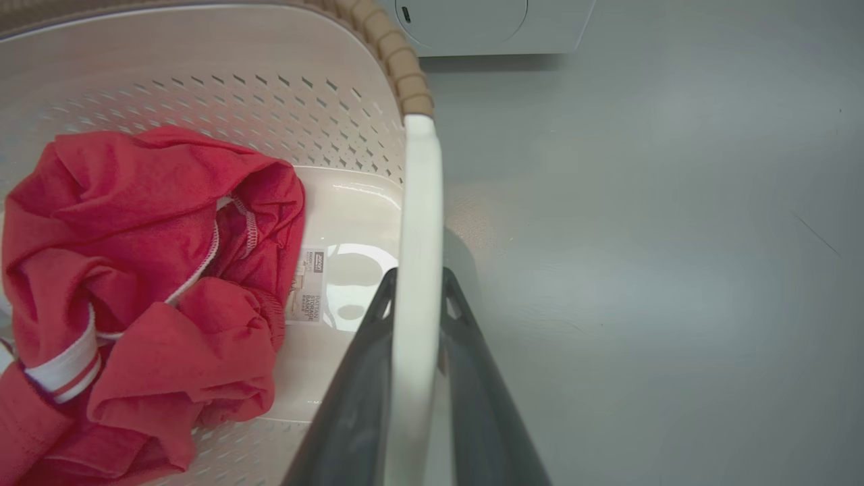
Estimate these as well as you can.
Query: Guess the length of the label. In cm, please. No need to be exact. Number only.
Result: 5
Query: Let's figure out how wide the label is. In cm, please. No need to be exact. Number only.
Result: 2
Query: The basket and the label: which of them is farther from the lens?
Result: label
